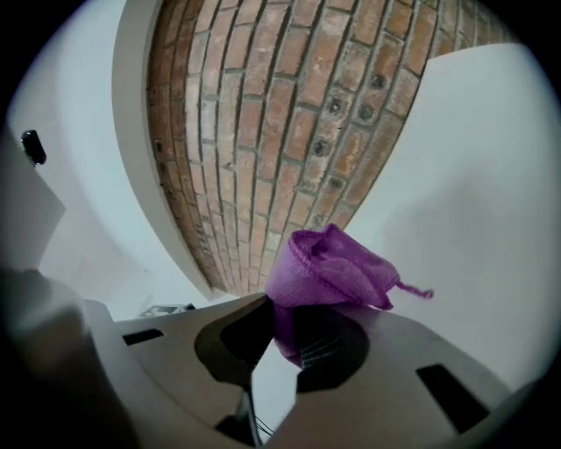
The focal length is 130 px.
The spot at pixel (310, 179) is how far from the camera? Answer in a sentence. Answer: Its depth is about 0.319 metres.
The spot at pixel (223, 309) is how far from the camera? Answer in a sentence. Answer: Its depth is about 0.066 metres.
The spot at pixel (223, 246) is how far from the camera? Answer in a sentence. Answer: Its depth is about 0.610 metres.
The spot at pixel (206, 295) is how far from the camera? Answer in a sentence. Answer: Its depth is about 0.995 metres.
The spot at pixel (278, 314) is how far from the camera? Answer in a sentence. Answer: Its depth is about 0.087 metres.
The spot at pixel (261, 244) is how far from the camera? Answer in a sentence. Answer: Its depth is about 0.530 metres.
